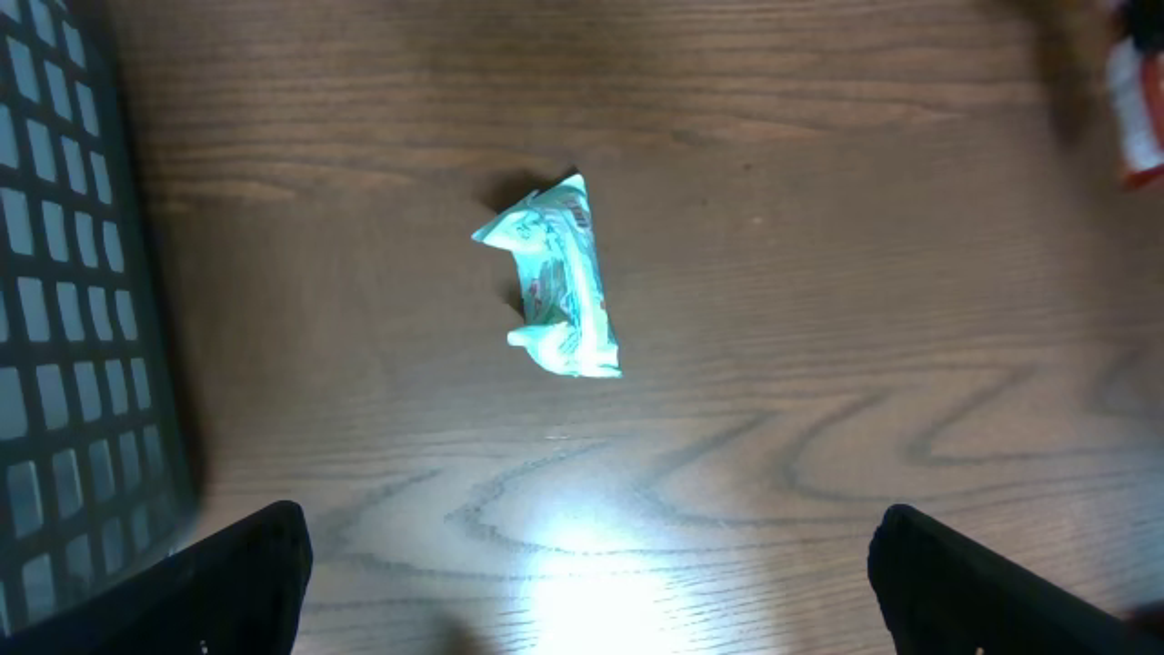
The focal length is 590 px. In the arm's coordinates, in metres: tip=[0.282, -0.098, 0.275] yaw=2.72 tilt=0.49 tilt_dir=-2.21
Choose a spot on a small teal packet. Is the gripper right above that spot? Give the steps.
Small teal packet: at (542, 230)
Going straight down, the gripper lands at: (531, 392)
Offset right in the picture ≈ 0.005 m
Offset up in the picture ≈ 0.101 m
Picture right, in the arm's axes = (cos(yaw), sin(yaw)) = (cos(2.72), sin(2.72)) = (-0.912, 0.409)
Picture up, in the arm's axes = (-sin(yaw), cos(yaw)) = (-0.409, -0.912)
Move = offset right × picture right + offset up × picture up = 0.005 × (-0.912, 0.409) + 0.101 × (-0.409, -0.912) = (-0.046, -0.090) m
Target = tip + move = (0.282, -0.098) + (-0.046, -0.090) = (0.236, -0.188) m
Length of the move = √((-0.046)² + (-0.090)²) = 0.101 m
Lined up (within 0.02 m)? 0.101 ≥ 0.02, so no
